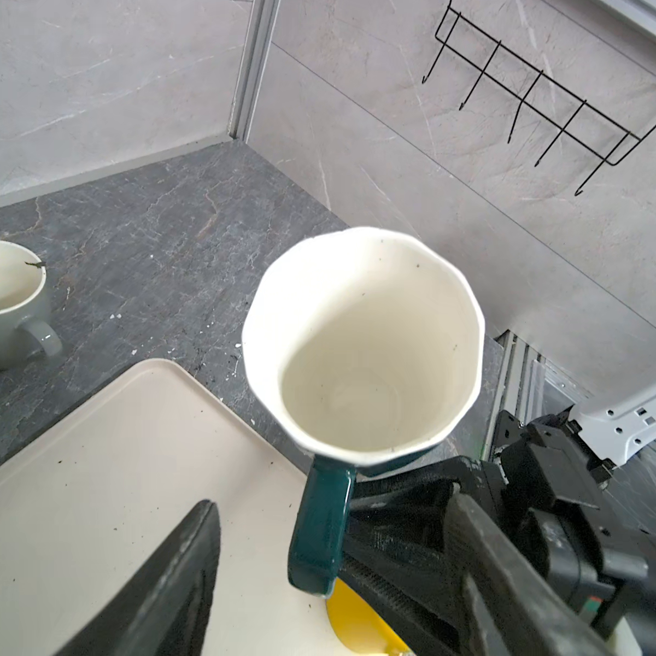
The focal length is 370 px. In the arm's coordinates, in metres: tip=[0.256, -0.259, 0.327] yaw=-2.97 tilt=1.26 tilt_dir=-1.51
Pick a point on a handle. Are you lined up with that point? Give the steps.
Handle: at (321, 528)
Spot straight below the gripper: (301, 550)
Error right in the image ~ 0.006 m
Error up in the image ~ 0.006 m
Image right, in the arm's axes = (cos(yaw), sin(yaw)) = (cos(-2.97), sin(-2.97)) = (-0.985, -0.171)
Image up, in the arm's axes = (-sin(yaw), cos(yaw)) = (0.171, -0.985)
Move = error right * image right + error up * image up = 0.006 * (-0.985, -0.171) + 0.006 * (0.171, -0.985) = (-0.005, -0.007) m
New position = tip + move = (0.256, -0.259) + (-0.005, -0.007) = (0.251, -0.266) m
Distance to move = sqrt((-0.005)**2 + (-0.007)**2) = 0.009 m
Lined up (within 0.02 m)? 0.009 < 0.02, so yes
